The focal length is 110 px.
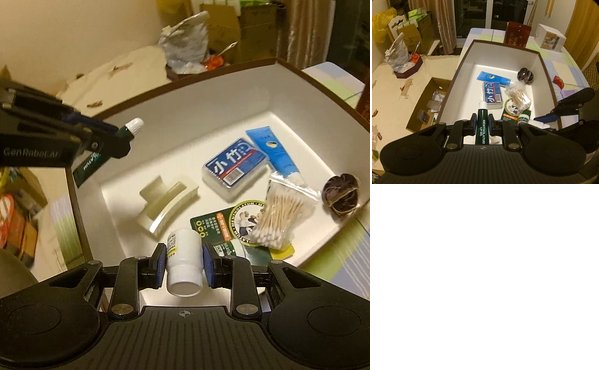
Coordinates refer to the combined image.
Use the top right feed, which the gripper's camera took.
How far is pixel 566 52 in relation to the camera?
0.618 m

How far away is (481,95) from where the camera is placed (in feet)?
1.118

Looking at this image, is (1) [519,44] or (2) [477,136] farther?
(1) [519,44]

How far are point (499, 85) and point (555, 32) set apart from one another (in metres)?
0.574

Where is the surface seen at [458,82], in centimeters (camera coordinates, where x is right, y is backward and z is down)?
(-6.2, -25.7, -2.0)

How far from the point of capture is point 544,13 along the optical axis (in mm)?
826

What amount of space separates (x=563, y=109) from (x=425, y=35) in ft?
4.024

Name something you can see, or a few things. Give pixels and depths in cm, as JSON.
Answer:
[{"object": "box", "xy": [541, 58], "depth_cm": 31.1}, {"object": "green lip gel tube", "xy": [482, 120], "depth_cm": 13.2}]

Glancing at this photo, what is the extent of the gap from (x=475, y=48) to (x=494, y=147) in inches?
14.05

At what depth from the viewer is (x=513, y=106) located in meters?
0.319

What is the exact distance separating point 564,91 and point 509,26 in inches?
14.58

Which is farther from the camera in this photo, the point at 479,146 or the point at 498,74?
the point at 498,74

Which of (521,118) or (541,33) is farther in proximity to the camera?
(541,33)

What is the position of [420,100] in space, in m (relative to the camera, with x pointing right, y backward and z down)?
(-0.334, -0.486, 0.056)

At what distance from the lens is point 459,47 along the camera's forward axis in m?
1.778

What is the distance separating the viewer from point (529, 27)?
0.361 metres

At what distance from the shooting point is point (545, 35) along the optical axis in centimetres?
49.9

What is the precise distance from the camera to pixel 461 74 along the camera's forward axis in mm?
269
